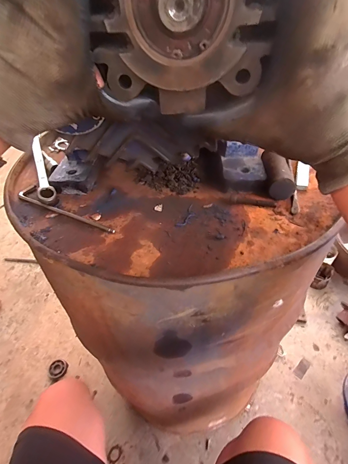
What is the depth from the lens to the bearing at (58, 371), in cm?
107.3
